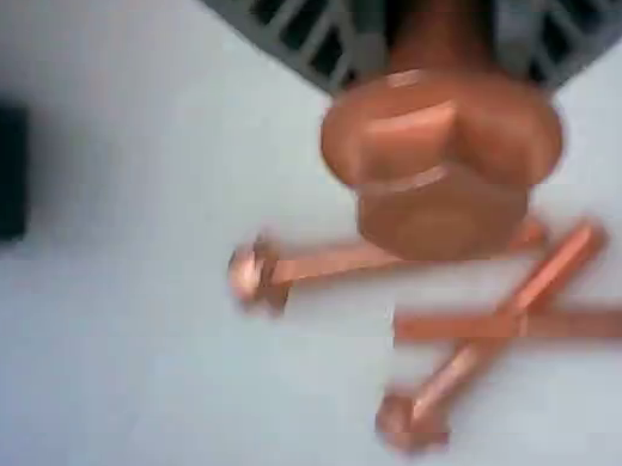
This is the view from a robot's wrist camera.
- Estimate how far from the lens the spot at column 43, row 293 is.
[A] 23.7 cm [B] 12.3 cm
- A
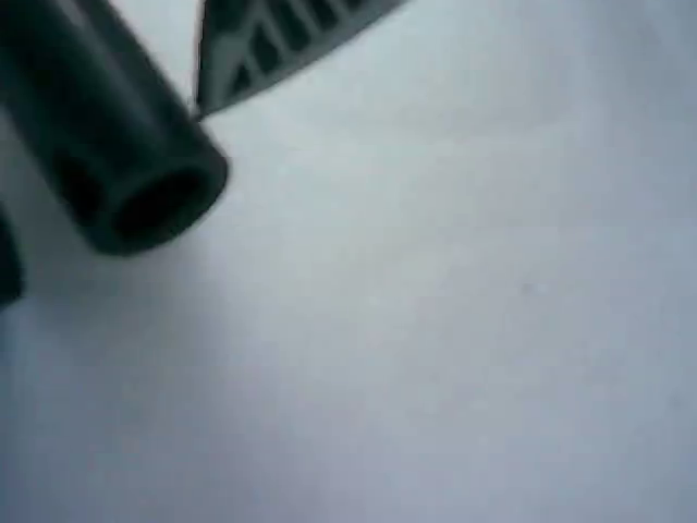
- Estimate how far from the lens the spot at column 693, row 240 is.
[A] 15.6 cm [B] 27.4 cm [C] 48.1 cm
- A
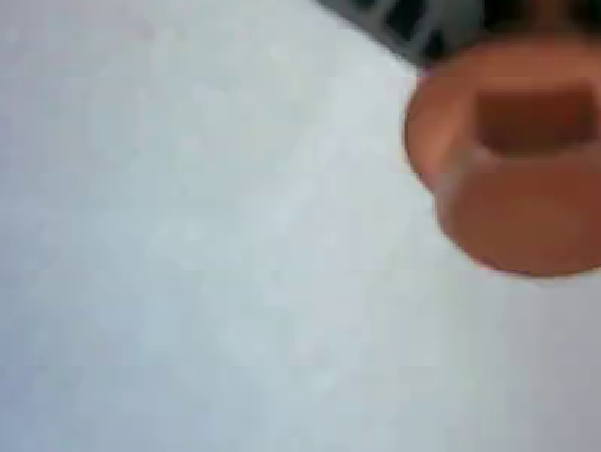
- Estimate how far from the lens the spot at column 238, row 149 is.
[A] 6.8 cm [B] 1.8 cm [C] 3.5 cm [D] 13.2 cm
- D
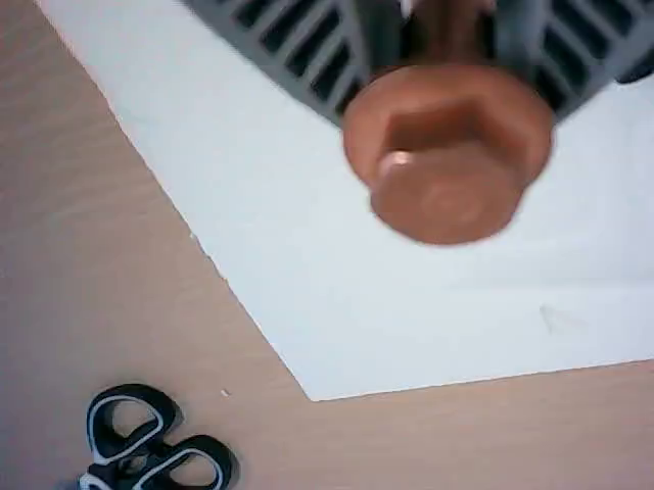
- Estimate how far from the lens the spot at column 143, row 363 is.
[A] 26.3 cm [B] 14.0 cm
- A
